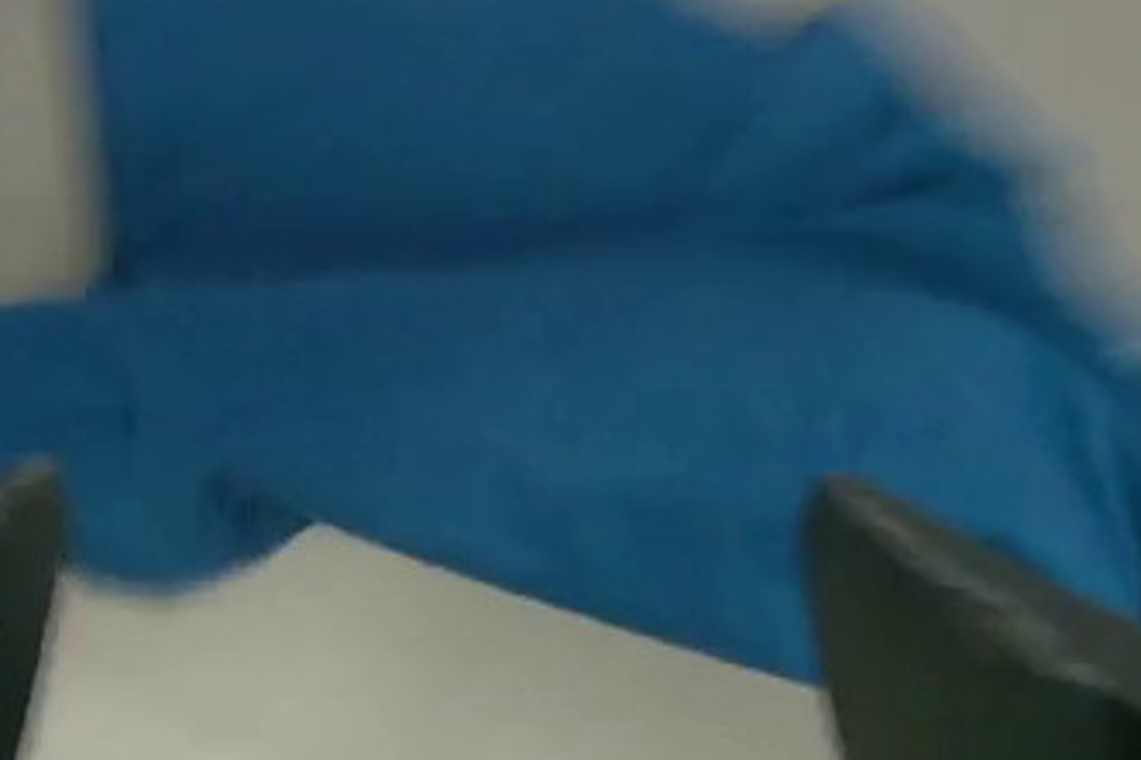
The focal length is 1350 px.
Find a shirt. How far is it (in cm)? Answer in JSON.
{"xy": [575, 352], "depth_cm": 36.9}
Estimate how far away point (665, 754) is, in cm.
40.8
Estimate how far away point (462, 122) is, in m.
0.396
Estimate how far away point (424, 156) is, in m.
0.390
